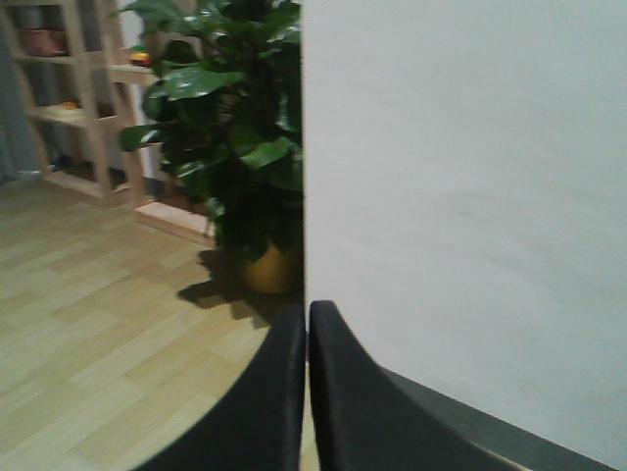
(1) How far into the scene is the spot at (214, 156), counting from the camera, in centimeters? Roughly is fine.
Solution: Depth: 156cm.
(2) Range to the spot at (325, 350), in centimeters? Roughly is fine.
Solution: 9cm or so.
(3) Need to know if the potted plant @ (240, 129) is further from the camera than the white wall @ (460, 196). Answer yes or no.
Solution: yes
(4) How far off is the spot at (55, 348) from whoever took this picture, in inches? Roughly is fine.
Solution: Around 64in.
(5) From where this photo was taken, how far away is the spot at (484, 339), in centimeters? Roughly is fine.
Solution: Close to 116cm.
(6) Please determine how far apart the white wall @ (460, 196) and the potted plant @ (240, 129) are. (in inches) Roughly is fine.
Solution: Estimated: 27in.
